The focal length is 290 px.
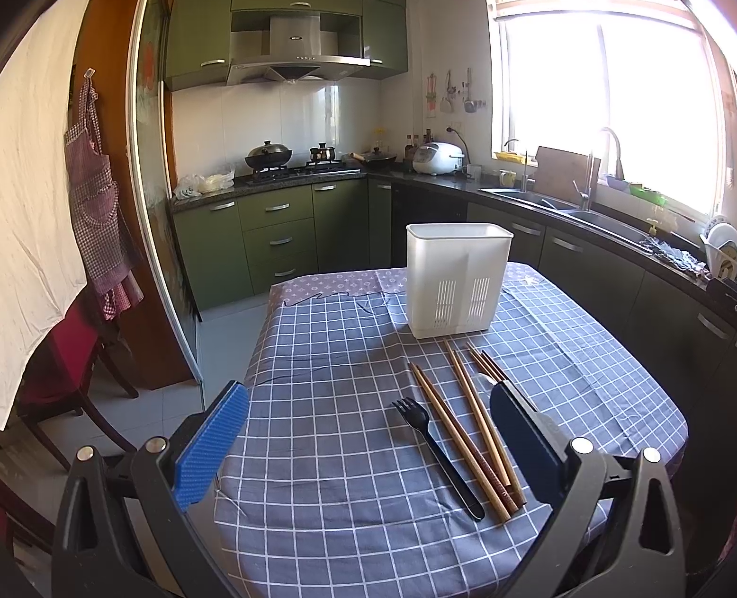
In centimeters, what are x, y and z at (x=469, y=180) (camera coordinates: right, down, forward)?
(60.2, -71.2, 156.4)

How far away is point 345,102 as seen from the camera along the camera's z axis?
2021 millimetres

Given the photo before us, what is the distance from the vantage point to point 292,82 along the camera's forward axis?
5.312 feet

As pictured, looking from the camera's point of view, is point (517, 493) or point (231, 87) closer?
point (517, 493)

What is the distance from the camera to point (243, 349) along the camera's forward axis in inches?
58.81

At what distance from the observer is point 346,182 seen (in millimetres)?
1802

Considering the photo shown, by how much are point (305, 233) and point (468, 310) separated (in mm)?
1588

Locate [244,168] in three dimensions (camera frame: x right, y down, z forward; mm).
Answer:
(-925, -979, 1877)

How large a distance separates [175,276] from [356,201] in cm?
124.1

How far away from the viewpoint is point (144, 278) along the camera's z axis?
3.107ft

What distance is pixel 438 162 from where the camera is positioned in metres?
1.607

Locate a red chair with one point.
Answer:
(63, 363)

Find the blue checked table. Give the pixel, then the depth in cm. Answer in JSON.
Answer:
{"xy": [324, 372], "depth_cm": 37.1}

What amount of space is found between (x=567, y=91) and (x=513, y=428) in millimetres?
1853

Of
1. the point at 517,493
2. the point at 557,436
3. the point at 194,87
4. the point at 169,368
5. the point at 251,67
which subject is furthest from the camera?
the point at 194,87

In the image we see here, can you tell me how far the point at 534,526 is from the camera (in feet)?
0.559

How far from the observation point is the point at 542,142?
130.6 centimetres

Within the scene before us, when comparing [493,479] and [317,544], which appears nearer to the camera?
[317,544]

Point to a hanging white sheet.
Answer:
(30, 230)

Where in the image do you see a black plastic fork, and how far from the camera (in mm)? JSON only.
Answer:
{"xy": [435, 448], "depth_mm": 261}

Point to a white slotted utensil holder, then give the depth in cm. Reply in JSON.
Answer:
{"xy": [459, 280], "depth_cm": 38.1}

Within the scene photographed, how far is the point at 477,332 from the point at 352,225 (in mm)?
1655
